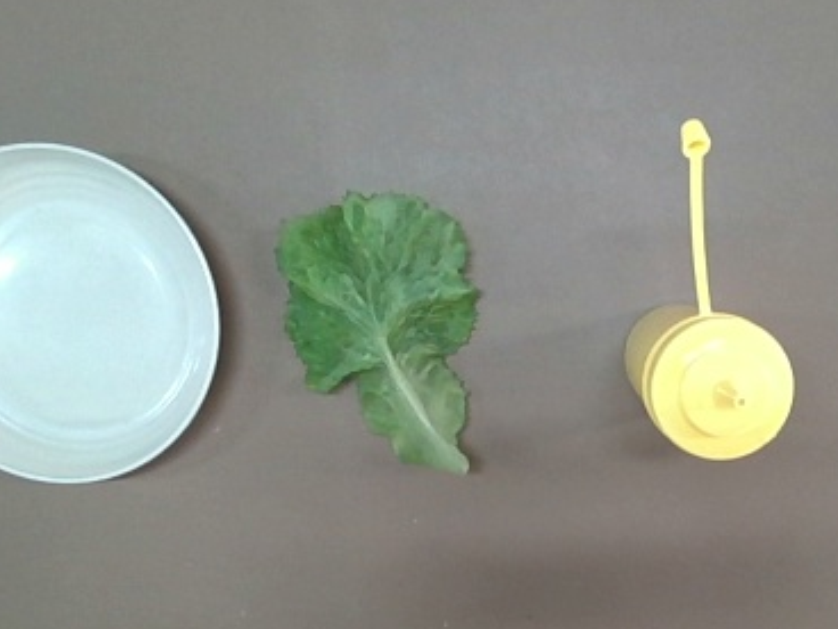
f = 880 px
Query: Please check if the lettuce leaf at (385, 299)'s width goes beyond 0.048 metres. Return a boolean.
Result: True
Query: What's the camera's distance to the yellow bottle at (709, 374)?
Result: ~37 centimetres.
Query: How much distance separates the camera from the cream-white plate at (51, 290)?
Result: ~53 centimetres.
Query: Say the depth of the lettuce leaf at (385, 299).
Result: ~52 centimetres.
